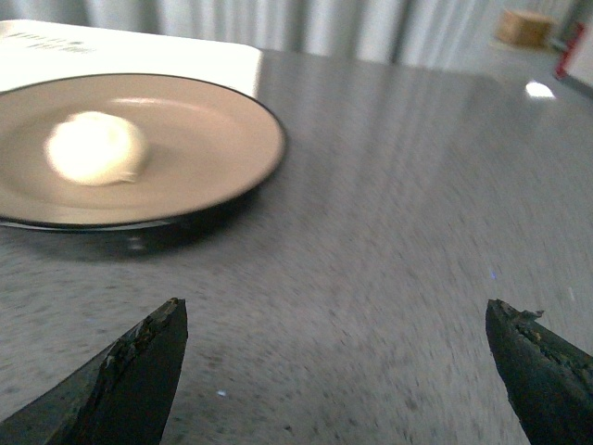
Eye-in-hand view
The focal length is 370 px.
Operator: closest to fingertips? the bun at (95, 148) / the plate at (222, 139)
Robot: The bun
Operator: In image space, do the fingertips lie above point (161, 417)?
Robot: Yes
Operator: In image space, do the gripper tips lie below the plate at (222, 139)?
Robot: Yes
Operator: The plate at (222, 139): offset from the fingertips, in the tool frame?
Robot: 71 mm left, 21 mm down, 227 mm forward
